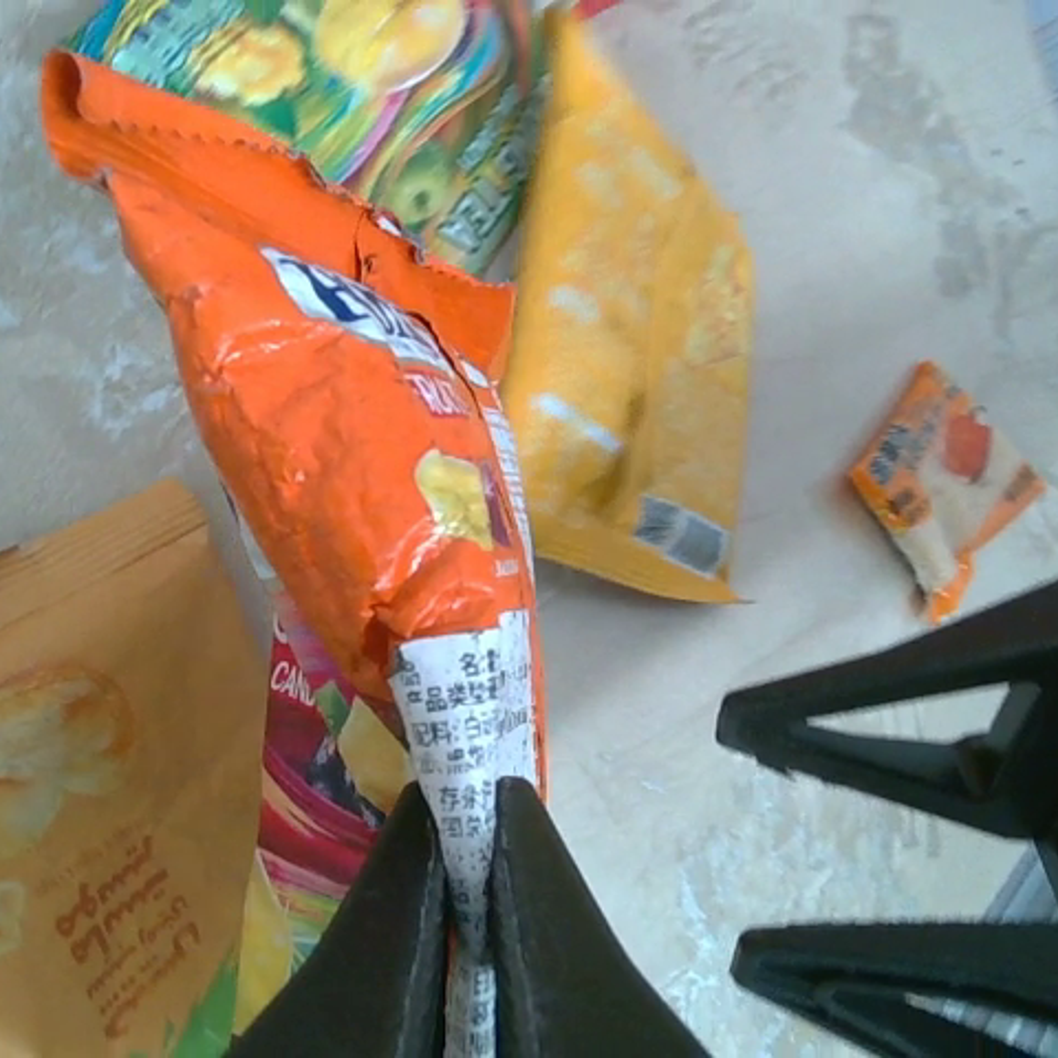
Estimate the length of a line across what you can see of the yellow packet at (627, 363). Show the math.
True size ≈ 13.7 cm
Edges: (614, 580), (644, 111)
Size in the image = √((644 - 614)² + (580 - 111)²) = 470 px
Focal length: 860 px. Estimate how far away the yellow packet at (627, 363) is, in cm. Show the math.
Depth = focal length × true size / size in the image = 860 × 13.7 / 470 = 25.1 cm
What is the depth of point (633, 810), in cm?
26.1
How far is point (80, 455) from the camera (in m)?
0.193
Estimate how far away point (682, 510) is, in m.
0.274
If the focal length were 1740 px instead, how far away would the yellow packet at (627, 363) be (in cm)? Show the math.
Depth = focal length × true size / size in the image = 1740 × 13.7 / 470 = 50.7 cm
